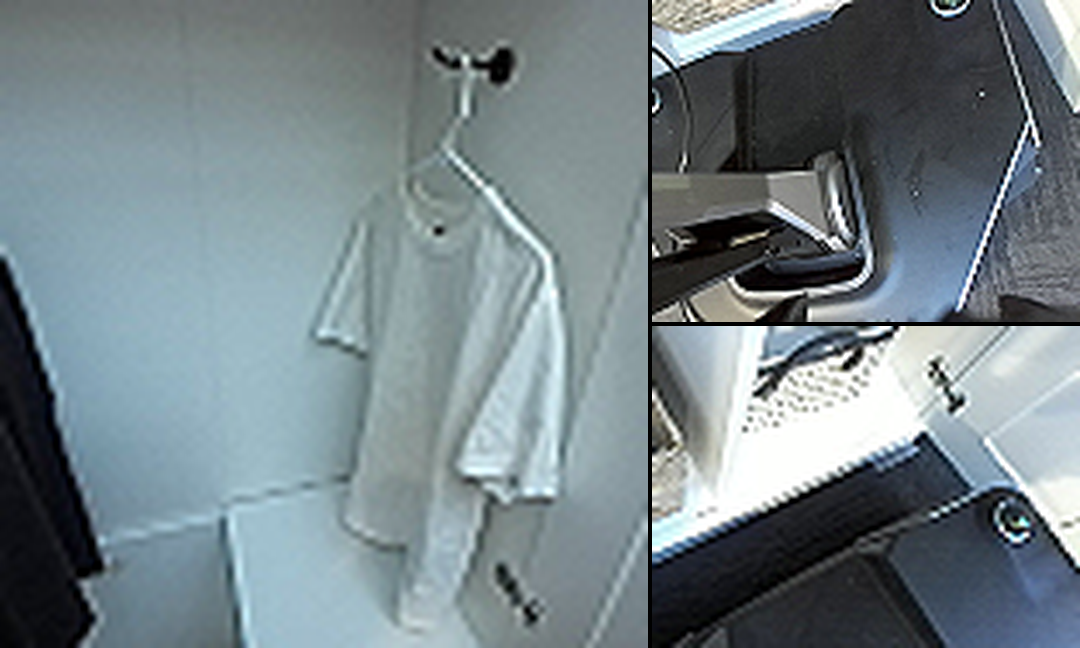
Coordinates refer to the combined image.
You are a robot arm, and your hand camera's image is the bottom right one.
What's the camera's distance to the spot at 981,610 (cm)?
~53 cm
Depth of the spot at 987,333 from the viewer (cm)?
~66 cm
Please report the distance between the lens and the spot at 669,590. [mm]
~674 mm
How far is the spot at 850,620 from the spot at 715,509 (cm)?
~28 cm
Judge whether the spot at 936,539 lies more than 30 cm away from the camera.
yes
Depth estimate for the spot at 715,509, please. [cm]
~67 cm
